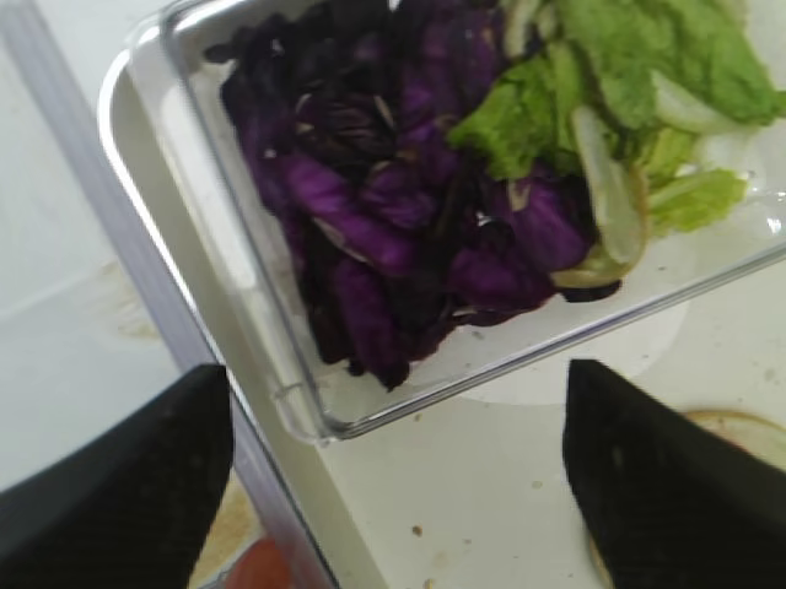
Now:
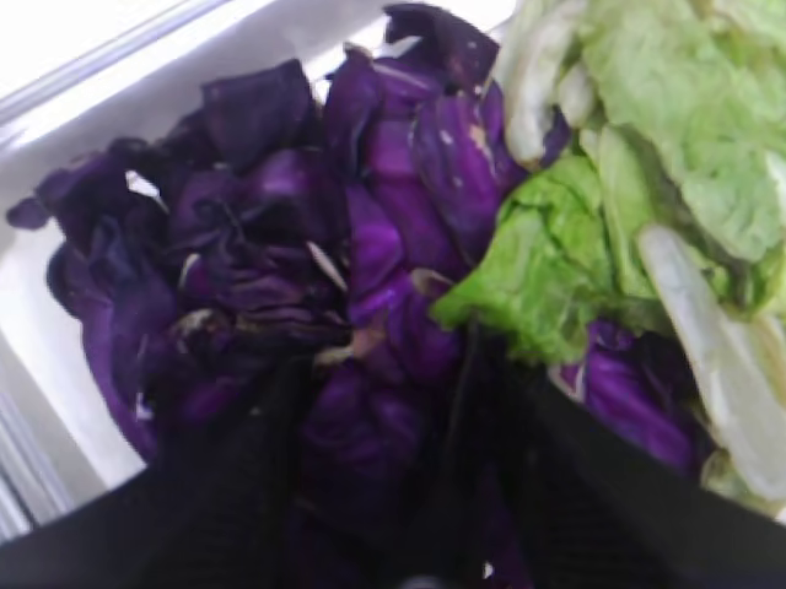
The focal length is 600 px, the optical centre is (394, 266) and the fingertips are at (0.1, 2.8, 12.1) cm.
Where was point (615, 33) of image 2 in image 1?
out of view
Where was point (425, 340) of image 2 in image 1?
[439, 160]
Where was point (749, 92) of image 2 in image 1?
[648, 30]
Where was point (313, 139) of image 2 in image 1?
[387, 30]
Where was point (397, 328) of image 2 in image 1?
[424, 152]
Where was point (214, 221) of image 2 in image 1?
[323, 72]
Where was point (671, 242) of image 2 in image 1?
[589, 115]
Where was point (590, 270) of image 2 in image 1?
[540, 127]
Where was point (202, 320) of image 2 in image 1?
[309, 130]
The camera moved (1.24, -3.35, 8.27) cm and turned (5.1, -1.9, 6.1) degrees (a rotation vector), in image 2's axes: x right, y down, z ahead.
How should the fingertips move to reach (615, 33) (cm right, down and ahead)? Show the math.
Same point in image 1: out of view, so can't triangulate
Estimated depth ≈ 11.0 cm
Right of the camera = (x - centre x) · depth / focal length = (615 - 394) · 11.0 / 600 = 4.1 cm
Down from the camera = (y - centre y) · depth / focal length = (33 - 266) · 11.0 / 600 = -4.3 cm
Offset = (right, down, depth) - fingertips = (4.1, -4.3, 11.0) - (0.1, 2.8, 12.1) = (4.0, -7.1, -1.1) cm
Between the fingers? no
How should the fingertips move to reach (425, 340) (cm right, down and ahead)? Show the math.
Same point in image 1: (439, 160)
Lens distortion: small
Without the rotation = (439, 160) rotated by (-5.1, 1.9, -6.1) degrees = (450, 209)
Disparity in y = 209 - 340 = -131 px
Pixels from centre = 209 - 266 = -57 px
Depth = (focal length · move down - pixels from centre · move ahead) / disparity = (600 · (-3.35) - (-57) · 8.27) / (-131) = (-2010 - (-471.39)) / (-131) = -1538.61 / (-131) = 11.7 cm
Right of the camera = (x - centre x) · depth / focal length = (425 - 394) · 11.7 / 600 = 0.6 cm
Down from the camera = (y - centre y) · depth / focal length = (340 - 266) · 11.7 / 600 = 1.4 cm
Offset = (right, down, depth) - fingertips = (0.6, 1.4, 11.7) - (0.1, 2.8, 12.1) = (0.5, -1.4, -0.4) cm
Between the fingers? maybe
